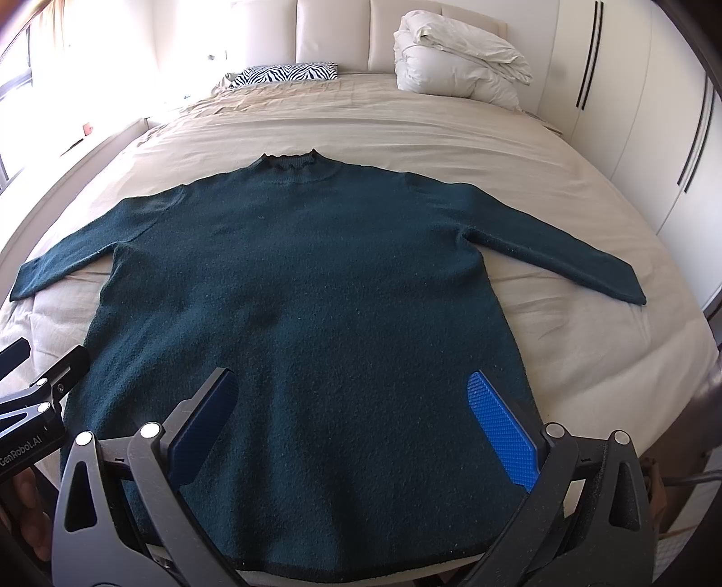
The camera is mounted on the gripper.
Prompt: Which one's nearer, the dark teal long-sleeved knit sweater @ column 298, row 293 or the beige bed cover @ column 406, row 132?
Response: It's the dark teal long-sleeved knit sweater.

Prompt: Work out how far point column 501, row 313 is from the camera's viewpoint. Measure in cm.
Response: It's about 26.6 cm away.

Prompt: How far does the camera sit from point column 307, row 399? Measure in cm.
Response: Close to 20.2 cm.

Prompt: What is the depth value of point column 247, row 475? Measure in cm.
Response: 15.8 cm.

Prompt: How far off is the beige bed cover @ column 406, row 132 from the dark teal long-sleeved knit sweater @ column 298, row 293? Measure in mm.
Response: 508 mm

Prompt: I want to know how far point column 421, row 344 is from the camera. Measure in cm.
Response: I'd estimate 24.2 cm.

